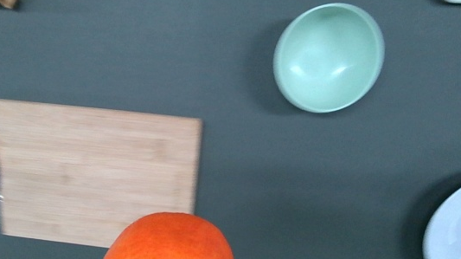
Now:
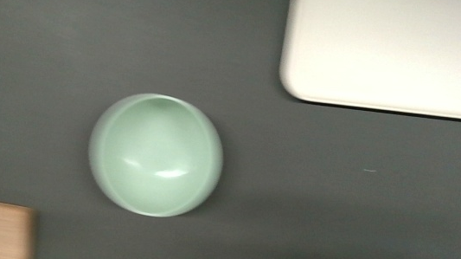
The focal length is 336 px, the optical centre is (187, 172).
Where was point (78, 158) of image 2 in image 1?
[243, 72]
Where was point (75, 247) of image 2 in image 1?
[238, 150]
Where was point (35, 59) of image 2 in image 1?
out of view
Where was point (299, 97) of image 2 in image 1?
[450, 1]
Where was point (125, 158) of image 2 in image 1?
[290, 67]
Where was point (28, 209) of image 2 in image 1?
[200, 119]
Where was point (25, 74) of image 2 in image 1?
out of view
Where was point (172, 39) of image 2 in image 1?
out of view
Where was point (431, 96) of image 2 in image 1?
out of view
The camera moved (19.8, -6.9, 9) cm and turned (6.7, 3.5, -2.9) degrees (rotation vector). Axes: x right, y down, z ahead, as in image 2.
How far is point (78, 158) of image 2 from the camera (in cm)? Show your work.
In image 1: (243, 72)
Lens distortion: small
Without the rotation = (243, 72) rotated by (-6.7, -3.5, 2.9) degrees = (225, 116)
Parallax in x = 225 - 78 = 147 px
Pixels from centre = 225 - 187 = 38 px
Depth = (focal length · move right - pixels from centre · move ahead) / parallax = (336 · 19.8 - 38 · 9) / 147 = (6652.8 - 342) / 147 = 6310.8 / 147 = 42.9 cm
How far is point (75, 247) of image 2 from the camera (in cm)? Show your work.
In image 1: (238, 150)
Lens distortion: small
Without the rotation = (238, 150) rotated by (-6.7, -3.5, 2.9) degrees = (217, 191)
Parallax in x = 217 - 75 = 142 px
Pixels from centre = 217 - 187 = 30 px
Depth = (focal length · move right - pixels from centre · move ahead) / parallax = (336 · 19.8 - 30 · 9) / 142 = (6652.8 - 270) / 142 = 6382.8 / 142 = 44.9 cm
